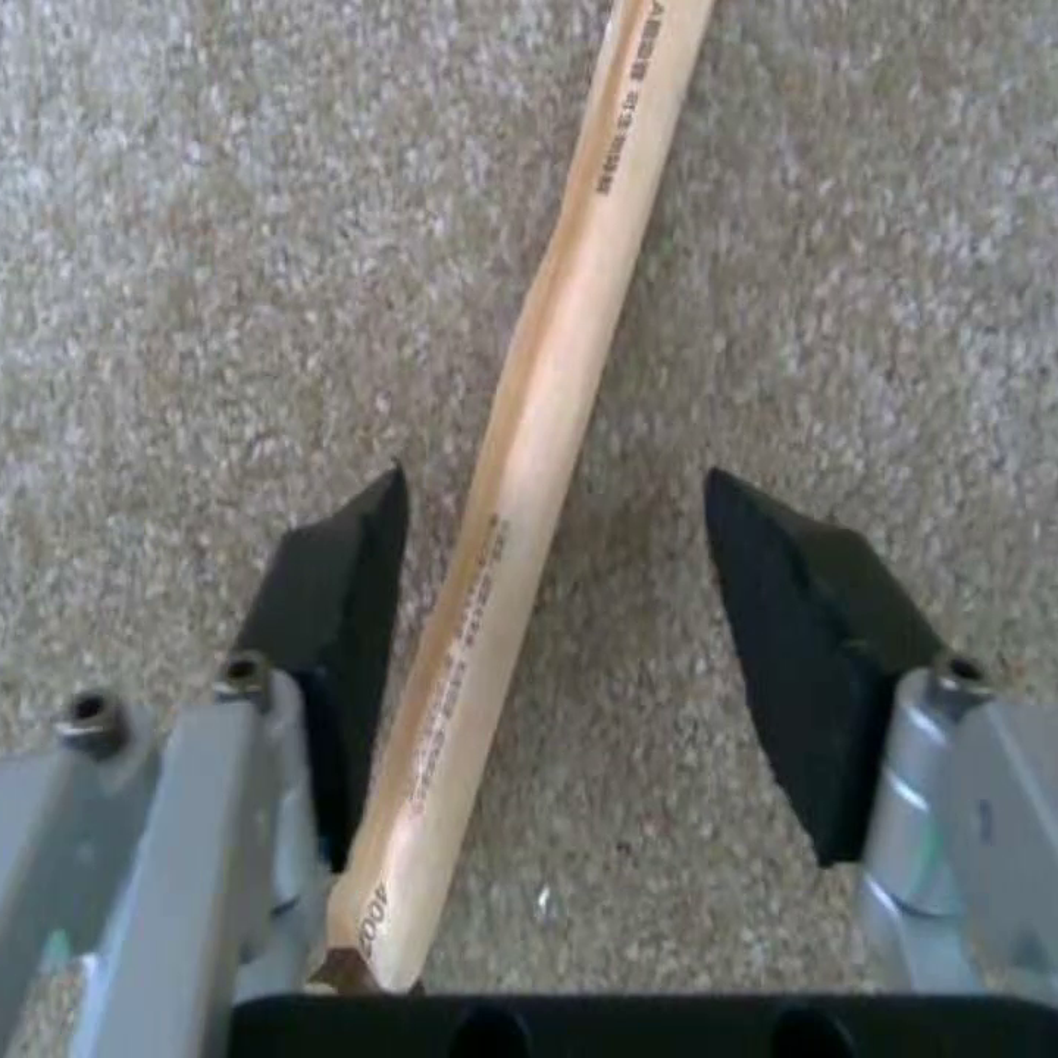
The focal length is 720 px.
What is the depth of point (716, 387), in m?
0.136
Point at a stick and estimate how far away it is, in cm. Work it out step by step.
Position in the image: (387, 901)
Edge pixels: (474, 472), (563, 499)
Apparent size = √((563 - 474)² + (499 - 472)²) = 93 px
Real size ≈ 1.7 cm
Distance = focal length · real size / apparent size = 720 · 1.7 / 93 = 13.2 cm
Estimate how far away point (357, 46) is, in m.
0.146
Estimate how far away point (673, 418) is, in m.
0.137
